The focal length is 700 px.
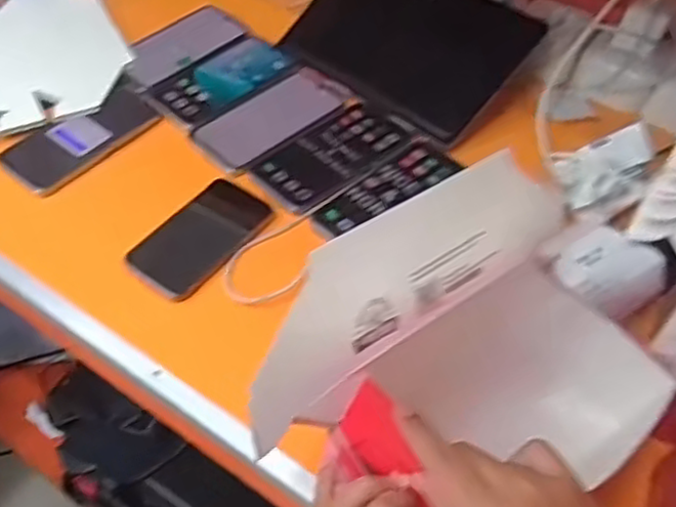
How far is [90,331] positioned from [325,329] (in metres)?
0.245

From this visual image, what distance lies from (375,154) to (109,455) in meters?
0.606

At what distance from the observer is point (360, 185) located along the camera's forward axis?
718mm

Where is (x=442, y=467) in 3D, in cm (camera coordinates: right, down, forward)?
(5.2, 10.9, 36.2)

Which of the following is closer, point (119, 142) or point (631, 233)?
point (631, 233)

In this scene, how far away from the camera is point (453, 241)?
1.594 ft

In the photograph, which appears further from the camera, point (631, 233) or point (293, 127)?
point (293, 127)

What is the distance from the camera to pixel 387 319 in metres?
0.458

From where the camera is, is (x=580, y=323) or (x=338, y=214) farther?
(x=338, y=214)

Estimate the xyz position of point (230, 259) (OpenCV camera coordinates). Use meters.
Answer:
(-0.099, 0.006, 0.637)

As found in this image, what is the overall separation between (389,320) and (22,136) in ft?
1.541

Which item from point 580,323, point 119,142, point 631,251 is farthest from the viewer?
point 119,142

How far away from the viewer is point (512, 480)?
35.5cm

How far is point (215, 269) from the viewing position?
0.626 meters

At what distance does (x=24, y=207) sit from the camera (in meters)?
0.646

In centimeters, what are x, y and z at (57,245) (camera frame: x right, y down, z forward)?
(-26.1, -0.9, 62.3)

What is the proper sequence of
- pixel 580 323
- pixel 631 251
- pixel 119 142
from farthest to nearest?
pixel 119 142
pixel 631 251
pixel 580 323

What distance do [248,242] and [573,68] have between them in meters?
0.436

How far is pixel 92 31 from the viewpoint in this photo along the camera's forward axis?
2.731ft

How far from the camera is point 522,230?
527mm

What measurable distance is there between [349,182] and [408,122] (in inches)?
4.79

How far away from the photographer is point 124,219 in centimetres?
64.8

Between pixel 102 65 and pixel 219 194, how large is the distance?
0.226 m
